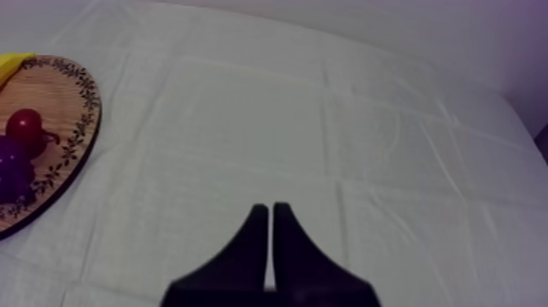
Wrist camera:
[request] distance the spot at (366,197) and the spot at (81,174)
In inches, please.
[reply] 12.5
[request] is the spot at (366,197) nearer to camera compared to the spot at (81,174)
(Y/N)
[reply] N.
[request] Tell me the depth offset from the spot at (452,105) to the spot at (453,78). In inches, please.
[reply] 3.4
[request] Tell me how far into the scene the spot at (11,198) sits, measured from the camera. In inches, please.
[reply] 9.1
